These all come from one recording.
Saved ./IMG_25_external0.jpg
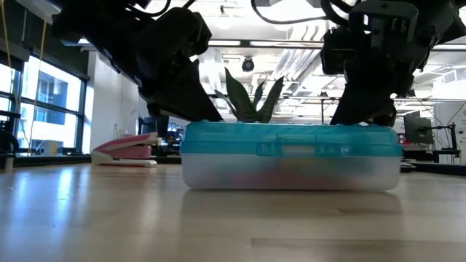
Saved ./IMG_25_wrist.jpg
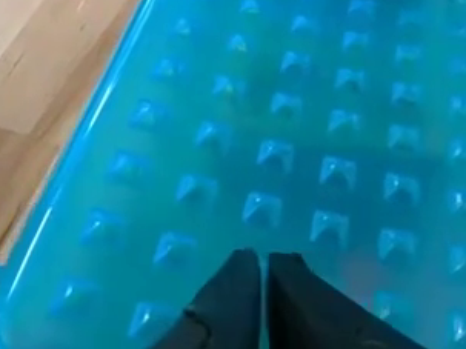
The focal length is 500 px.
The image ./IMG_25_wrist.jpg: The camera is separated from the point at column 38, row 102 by 0.187 metres.
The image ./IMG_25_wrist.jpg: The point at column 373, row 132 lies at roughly 0.141 metres from the camera.
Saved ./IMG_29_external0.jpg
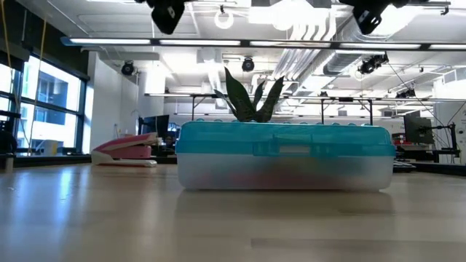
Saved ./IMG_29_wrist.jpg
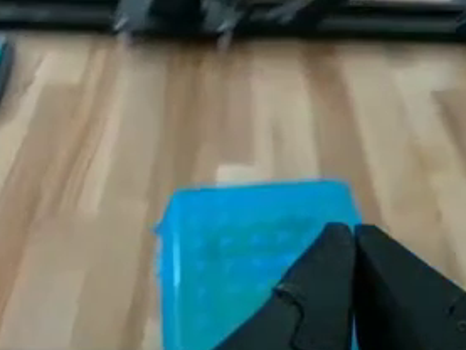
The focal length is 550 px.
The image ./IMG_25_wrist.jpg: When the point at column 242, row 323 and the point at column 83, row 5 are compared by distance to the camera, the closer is the point at column 242, row 323.
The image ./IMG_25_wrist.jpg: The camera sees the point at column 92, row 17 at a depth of 0.214 metres.
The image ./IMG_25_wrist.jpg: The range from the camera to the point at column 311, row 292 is 0.082 metres.
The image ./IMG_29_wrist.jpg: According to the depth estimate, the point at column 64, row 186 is 0.470 metres from the camera.
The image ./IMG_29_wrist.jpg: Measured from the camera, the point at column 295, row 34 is 0.643 metres away.
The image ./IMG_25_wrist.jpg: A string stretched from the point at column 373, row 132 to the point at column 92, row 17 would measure 0.135 metres.
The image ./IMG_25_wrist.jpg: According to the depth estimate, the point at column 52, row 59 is 0.199 metres from the camera.
